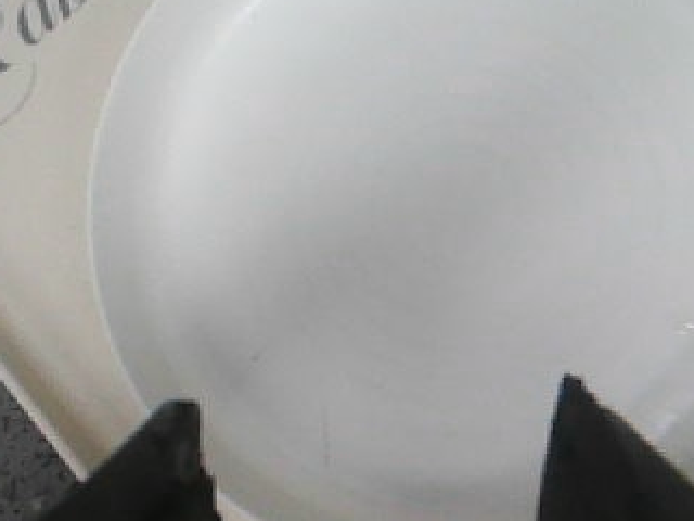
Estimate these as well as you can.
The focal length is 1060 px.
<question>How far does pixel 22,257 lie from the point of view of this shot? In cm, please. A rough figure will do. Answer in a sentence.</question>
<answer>The camera is separated from pixel 22,257 by 29 centimetres.</answer>
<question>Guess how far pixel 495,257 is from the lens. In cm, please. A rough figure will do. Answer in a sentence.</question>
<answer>Looking through the camera, pixel 495,257 is about 27 centimetres away.</answer>
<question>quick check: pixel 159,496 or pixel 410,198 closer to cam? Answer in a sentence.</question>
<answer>Depth-wise, of pixel 159,496 and pixel 410,198, the nearer is pixel 159,496.</answer>
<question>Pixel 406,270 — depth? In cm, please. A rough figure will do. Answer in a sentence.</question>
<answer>Pixel 406,270 is at a depth of 27 centimetres.</answer>
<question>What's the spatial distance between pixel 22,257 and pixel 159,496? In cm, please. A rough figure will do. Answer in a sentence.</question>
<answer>A string stretched from pixel 22,257 to pixel 159,496 would measure 21 centimetres.</answer>
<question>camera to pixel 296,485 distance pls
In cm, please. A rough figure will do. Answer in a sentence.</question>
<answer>The estimated depth of pixel 296,485 from the camera is 27 centimetres.</answer>
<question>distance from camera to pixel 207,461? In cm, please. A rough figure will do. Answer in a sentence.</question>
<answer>Pixel 207,461 is at a depth of 26 centimetres.</answer>
